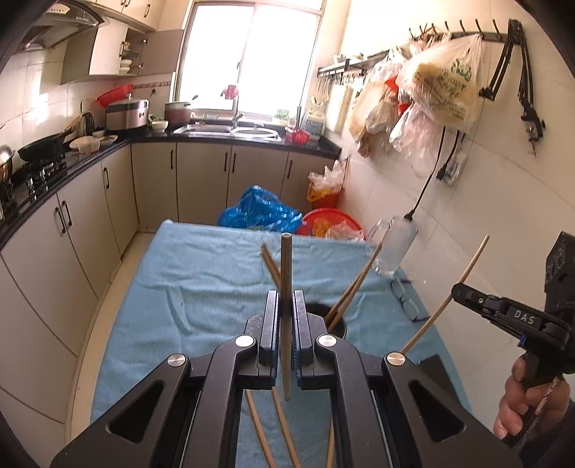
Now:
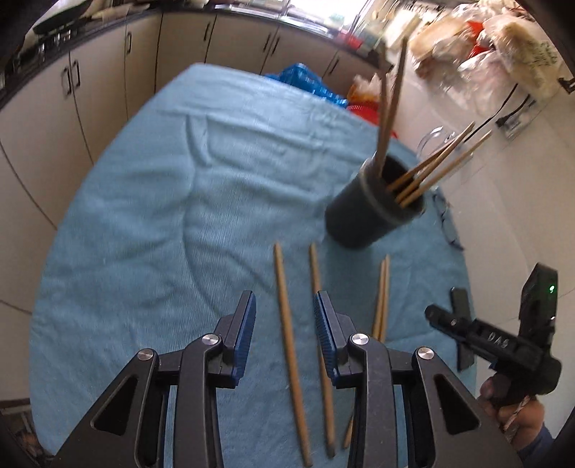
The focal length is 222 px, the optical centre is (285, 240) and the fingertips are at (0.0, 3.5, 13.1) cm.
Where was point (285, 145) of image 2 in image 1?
[243, 300]
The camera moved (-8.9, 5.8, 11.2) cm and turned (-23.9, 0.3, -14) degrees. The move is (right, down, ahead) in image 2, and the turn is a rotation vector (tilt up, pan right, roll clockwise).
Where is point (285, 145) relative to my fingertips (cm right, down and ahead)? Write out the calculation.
Match in image 1: (243, 300)
Lens distortion: too large to triangulate
Depth by eye ≈ 30.8 cm
Right of the camera ≈ -0.1 cm
Down from the camera ≈ -14.0 cm
From the fingertips = (right, down, depth) - fingertips = (-0.1, -14.0, 30.8) - (0.0, 3.5, 13.1) = (-0.1, -17.5, 17.7) cm
Between the fingers? no
